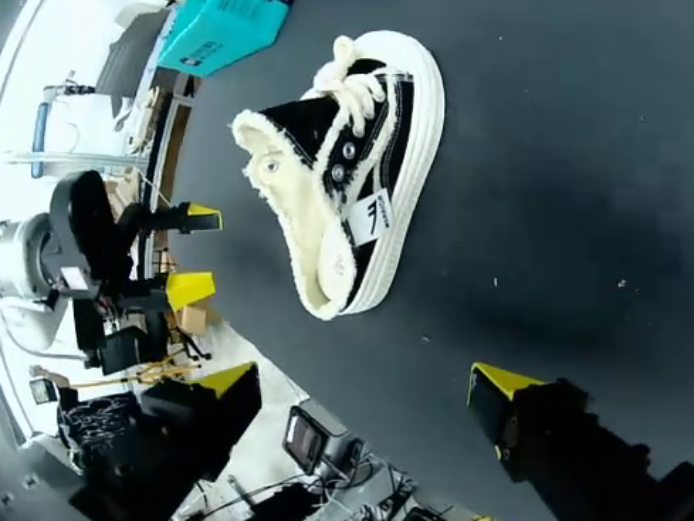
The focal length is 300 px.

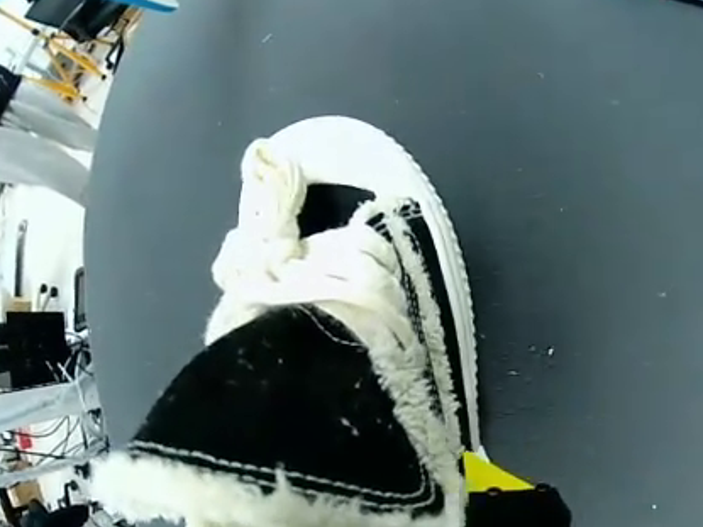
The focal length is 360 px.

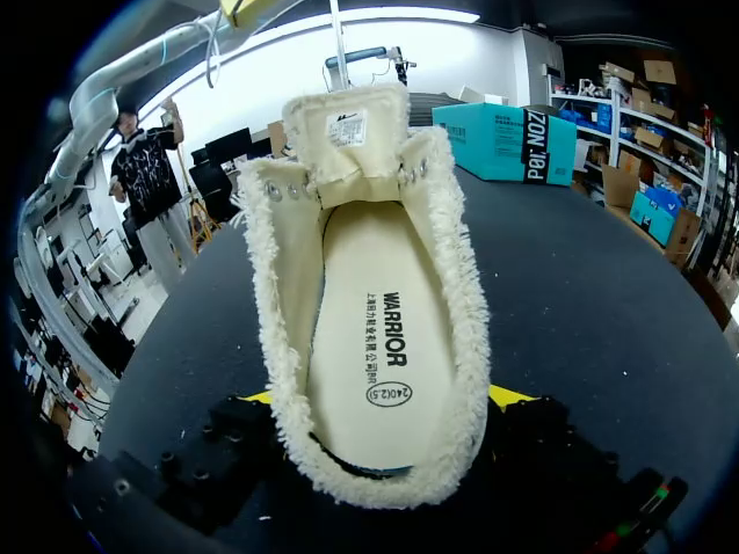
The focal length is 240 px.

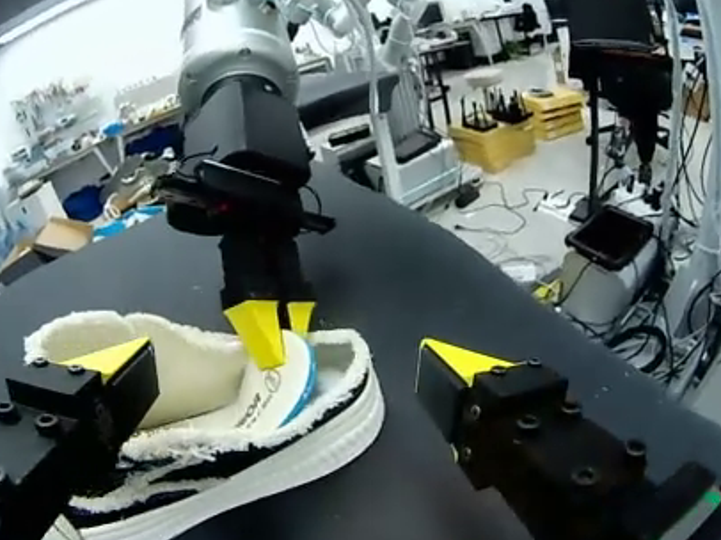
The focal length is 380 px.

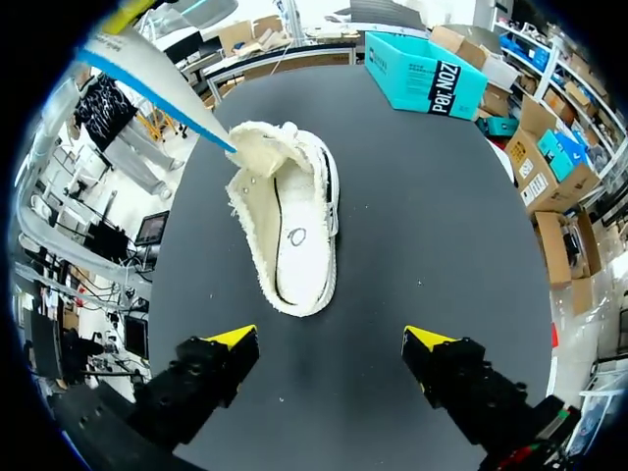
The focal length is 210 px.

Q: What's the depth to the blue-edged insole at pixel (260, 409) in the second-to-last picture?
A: It's roughly 19.4 centimetres from the lens.
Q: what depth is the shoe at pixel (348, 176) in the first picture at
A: I'd say 19.1 centimetres.
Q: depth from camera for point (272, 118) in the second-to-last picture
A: Close to 22.2 centimetres.
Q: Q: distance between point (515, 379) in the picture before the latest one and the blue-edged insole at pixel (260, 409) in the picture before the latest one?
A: It comes to 15.4 centimetres.
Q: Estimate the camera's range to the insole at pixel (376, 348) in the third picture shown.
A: It's roughly 10.3 centimetres from the lens.
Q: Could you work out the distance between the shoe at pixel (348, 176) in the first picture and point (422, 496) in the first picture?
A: Estimated: 101.0 centimetres.
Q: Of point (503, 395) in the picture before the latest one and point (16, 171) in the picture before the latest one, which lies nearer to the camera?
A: Point (503, 395) in the picture before the latest one is in front.
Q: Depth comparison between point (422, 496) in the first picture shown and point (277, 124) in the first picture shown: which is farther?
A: Point (422, 496) in the first picture shown is the more distant one.
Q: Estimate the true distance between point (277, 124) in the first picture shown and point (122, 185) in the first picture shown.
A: Estimated: 162.2 centimetres.
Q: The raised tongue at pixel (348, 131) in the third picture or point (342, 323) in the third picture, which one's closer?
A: It's point (342, 323) in the third picture.
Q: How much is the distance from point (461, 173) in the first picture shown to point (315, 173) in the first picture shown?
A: approx 11.8 centimetres
